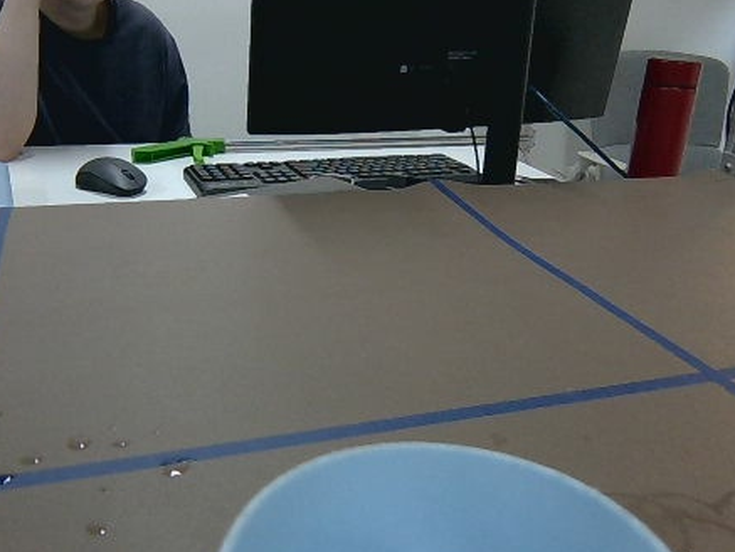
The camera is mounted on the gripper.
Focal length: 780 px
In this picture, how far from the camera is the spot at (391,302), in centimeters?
The spot at (391,302) sits about 51.6 centimeters away.
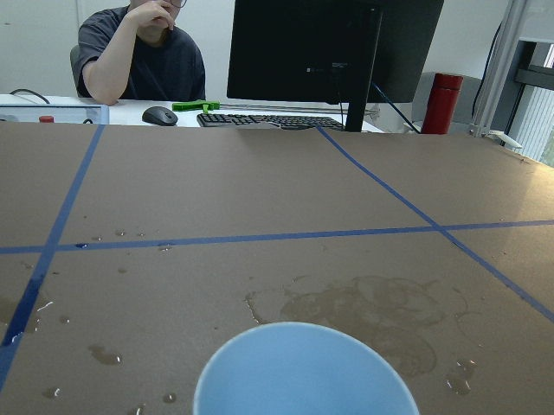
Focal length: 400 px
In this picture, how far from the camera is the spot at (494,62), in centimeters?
The spot at (494,62) sits about 81.8 centimeters away.
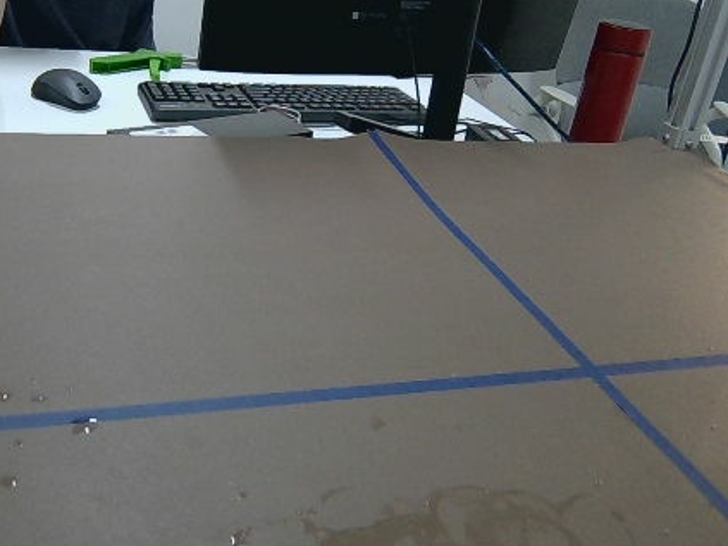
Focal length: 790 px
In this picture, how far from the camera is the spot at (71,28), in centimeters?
The spot at (71,28) sits about 140.9 centimeters away.
